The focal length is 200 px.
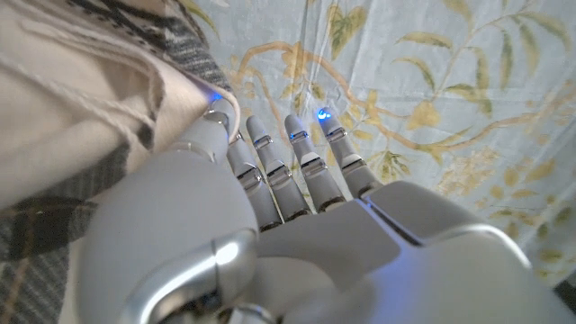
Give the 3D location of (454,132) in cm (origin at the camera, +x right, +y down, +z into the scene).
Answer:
(25.2, -4.7, 29.5)

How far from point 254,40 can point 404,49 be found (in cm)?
19.3

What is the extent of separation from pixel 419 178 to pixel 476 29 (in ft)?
0.640

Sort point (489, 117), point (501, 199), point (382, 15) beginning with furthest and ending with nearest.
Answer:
1. point (501, 199)
2. point (489, 117)
3. point (382, 15)

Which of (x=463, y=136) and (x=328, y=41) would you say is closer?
(x=328, y=41)

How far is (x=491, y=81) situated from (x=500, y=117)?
0.054m

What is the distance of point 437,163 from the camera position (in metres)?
0.320

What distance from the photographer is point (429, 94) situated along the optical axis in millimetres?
275

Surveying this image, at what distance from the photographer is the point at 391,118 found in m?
0.295

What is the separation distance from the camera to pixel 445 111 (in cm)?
28.3

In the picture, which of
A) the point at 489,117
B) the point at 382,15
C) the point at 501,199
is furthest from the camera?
the point at 501,199

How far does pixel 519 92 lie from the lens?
26.3cm

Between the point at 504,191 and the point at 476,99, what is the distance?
0.171 meters

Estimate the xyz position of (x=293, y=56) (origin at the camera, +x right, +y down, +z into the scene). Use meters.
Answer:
(0.014, -0.137, 0.270)

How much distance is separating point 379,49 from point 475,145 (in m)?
0.204

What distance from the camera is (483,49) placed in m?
0.246

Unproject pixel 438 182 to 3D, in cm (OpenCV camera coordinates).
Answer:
(26.1, 2.3, 33.6)

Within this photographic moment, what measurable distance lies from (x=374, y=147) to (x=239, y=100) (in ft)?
0.728

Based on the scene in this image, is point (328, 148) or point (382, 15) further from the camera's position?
point (328, 148)

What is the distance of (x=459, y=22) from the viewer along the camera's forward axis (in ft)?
0.772

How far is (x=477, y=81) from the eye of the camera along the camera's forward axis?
0.859ft

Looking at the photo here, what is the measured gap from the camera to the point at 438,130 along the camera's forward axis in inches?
11.64

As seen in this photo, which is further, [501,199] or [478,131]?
[501,199]
